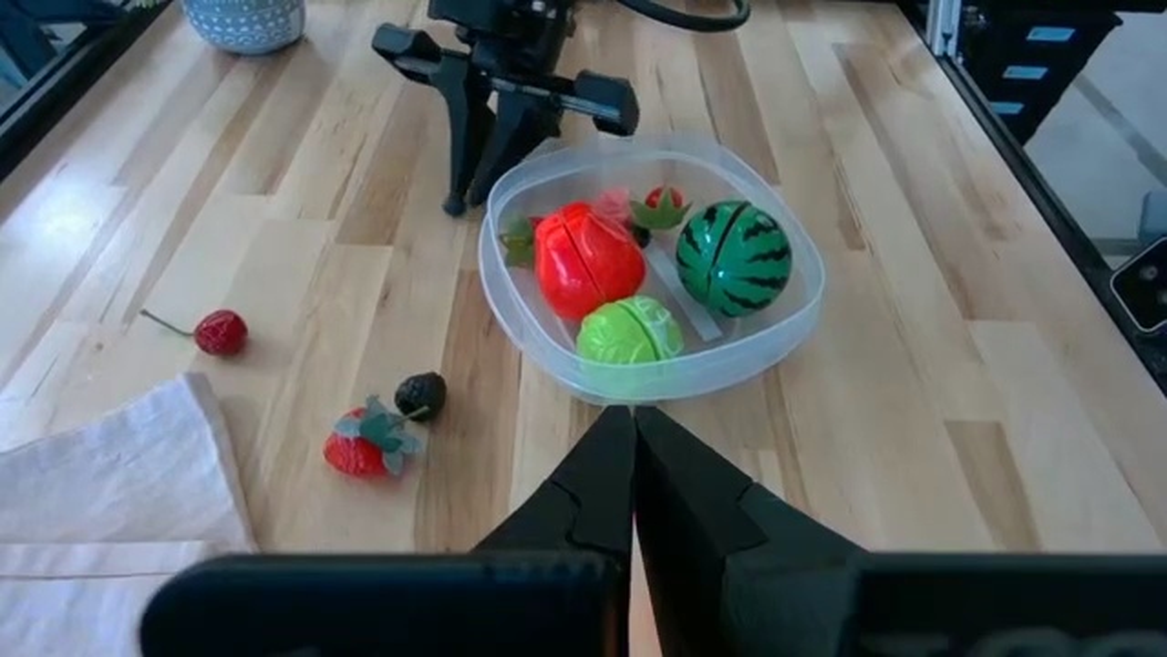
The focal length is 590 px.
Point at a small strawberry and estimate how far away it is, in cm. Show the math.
Location: (659, 216)
Edges: (637, 224), (682, 197)
Size in the image = sqrt((682 - 637)^2 + (224 - 197)^2) = 52 px
Physical size: about 3.2 cm
Distance from the camera = focal length * physical size / size in the image = 590 * 3.2 / 52 = 36.3 cm
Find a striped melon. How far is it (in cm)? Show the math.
Location: (735, 261)
Edges: (692, 217), (774, 298)
Size in the image = sqrt((774 - 692)^2 + (298 - 217)^2) = 115 px
Physical size: about 6.0 cm
Distance from the camera = focal length * physical size / size in the image = 590 * 6.0 / 115 = 30.8 cm
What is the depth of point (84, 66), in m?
0.482
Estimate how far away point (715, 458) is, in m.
0.082
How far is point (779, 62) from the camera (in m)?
0.541
